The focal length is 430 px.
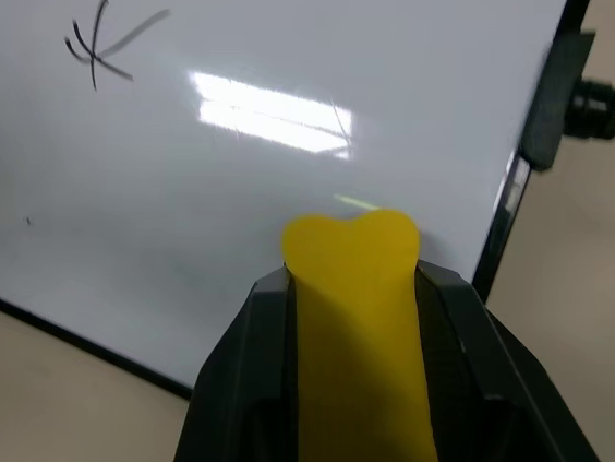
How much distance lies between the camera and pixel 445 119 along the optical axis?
0.114 meters

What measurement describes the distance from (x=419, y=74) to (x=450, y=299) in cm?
6.8

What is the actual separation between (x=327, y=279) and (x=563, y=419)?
0.049 meters

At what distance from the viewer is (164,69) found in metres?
0.137

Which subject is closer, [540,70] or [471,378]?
[471,378]

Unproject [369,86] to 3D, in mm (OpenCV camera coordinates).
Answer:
(17, -40, 120)

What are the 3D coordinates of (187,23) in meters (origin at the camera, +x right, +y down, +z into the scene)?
(-0.038, -0.065, 0.135)

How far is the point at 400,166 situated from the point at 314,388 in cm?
6.2

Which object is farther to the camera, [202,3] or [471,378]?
[202,3]

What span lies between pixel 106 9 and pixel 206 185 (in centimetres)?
7.0

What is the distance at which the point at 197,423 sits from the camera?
0.200 feet

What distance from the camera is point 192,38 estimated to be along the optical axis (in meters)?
0.134

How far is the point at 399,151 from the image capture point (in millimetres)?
116

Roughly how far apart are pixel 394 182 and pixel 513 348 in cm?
5.9

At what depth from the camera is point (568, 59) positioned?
10.7 centimetres

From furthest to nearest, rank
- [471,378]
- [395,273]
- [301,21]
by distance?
[301,21]
[395,273]
[471,378]

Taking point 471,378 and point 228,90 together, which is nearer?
point 471,378

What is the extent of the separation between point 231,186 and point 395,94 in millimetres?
53

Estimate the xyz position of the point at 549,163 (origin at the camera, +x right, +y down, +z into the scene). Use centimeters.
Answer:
(6.1, -1.7, 10.7)

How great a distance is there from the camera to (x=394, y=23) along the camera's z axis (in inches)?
4.68

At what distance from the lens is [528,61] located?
111mm

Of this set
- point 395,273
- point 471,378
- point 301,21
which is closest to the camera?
point 471,378

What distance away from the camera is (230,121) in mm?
130
